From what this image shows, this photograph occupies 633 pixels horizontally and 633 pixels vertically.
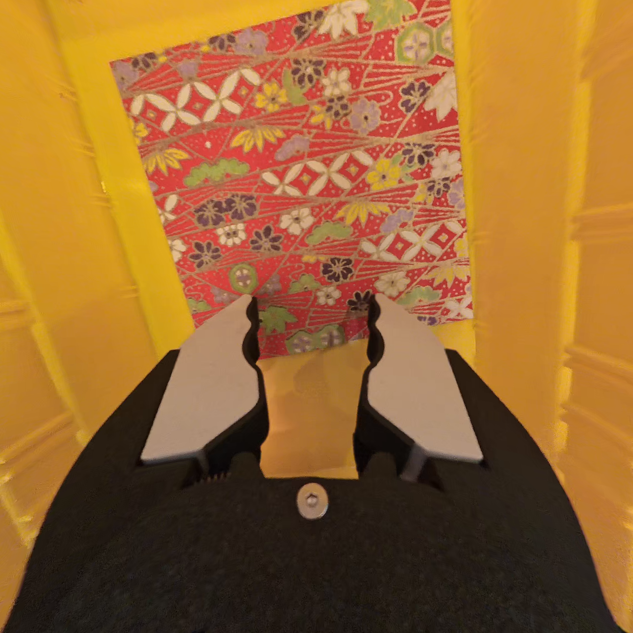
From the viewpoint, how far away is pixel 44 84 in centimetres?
11.2

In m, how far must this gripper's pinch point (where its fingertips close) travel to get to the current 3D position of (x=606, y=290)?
0.11

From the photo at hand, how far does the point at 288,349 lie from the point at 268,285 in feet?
0.12

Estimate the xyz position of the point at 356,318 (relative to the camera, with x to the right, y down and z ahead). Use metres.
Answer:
(0.022, 0.001, 0.148)

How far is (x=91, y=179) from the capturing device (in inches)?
5.05

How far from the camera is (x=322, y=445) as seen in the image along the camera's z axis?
16.7 centimetres

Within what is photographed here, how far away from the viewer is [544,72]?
90 millimetres

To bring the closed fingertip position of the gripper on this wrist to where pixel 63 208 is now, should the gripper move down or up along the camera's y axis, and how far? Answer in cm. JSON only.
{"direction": "up", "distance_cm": 3.6}

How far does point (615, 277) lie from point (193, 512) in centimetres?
12.5

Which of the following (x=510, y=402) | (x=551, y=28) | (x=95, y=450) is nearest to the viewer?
(x=95, y=450)

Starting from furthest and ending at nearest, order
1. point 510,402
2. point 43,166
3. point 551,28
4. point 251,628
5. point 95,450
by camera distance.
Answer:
point 510,402
point 43,166
point 551,28
point 95,450
point 251,628

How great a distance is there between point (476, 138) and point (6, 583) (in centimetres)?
24.2

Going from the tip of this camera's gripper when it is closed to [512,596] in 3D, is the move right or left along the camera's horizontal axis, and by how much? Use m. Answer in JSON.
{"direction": "right", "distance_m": 0.030}

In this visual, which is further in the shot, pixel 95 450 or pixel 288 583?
pixel 95 450

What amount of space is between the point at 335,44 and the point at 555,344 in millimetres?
158

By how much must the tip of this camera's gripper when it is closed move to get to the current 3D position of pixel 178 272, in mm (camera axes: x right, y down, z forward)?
(-73, -14, 0)

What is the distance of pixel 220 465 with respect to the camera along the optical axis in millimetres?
65

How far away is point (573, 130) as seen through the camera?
0.08m

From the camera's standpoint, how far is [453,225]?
0.450 feet

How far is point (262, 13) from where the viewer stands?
11.7 centimetres

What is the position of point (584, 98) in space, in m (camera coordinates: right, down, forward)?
(0.081, -0.066, 0.080)

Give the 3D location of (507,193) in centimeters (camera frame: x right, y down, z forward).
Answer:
(8.1, -5.2, 11.2)

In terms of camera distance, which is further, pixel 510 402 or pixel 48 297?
pixel 510 402

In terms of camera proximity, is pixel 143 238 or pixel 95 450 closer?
pixel 95 450

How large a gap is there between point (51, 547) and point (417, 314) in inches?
5.92

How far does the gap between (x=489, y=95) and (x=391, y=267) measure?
0.08m

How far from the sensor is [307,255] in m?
0.14
